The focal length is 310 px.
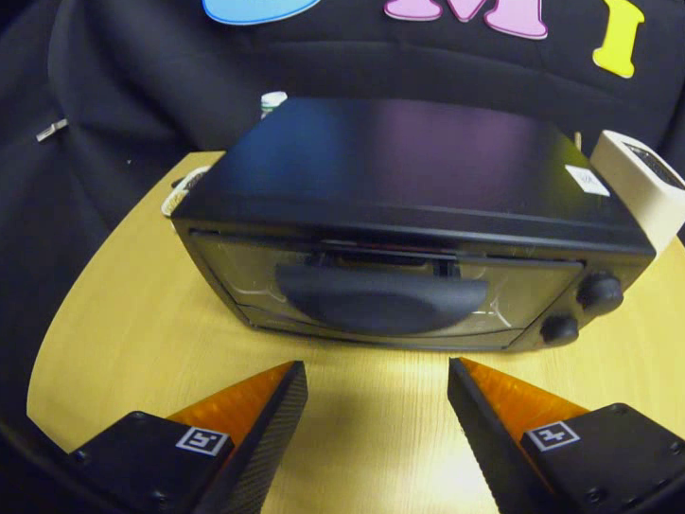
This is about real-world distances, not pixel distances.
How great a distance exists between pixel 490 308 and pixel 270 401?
159mm

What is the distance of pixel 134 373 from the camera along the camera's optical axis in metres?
0.268

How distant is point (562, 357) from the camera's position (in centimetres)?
25.8

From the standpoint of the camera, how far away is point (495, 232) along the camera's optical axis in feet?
0.487

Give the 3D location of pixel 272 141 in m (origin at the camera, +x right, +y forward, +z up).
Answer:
(-0.058, 0.230, 0.105)

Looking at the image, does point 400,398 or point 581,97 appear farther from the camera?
point 581,97

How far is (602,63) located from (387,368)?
0.959m

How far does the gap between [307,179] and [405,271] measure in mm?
89

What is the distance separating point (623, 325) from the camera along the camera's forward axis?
26.7 cm

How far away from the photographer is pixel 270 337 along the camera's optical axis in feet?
0.995

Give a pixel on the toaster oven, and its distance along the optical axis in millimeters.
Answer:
[409, 219], 158 millimeters

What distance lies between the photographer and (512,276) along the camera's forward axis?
16.3 centimetres

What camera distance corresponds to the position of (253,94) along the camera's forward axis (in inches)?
25.85

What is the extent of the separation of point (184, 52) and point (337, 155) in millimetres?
728

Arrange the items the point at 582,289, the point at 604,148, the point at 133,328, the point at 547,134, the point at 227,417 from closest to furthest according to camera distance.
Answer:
the point at 227,417
the point at 582,289
the point at 547,134
the point at 133,328
the point at 604,148

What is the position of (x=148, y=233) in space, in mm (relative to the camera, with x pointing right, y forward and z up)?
(-317, 430, 38)

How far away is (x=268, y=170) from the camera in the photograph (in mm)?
198

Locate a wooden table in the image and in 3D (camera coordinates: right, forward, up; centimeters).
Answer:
(145, 341), at (-23.4, 29.8, -11.5)

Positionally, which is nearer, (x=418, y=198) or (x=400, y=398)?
(x=418, y=198)
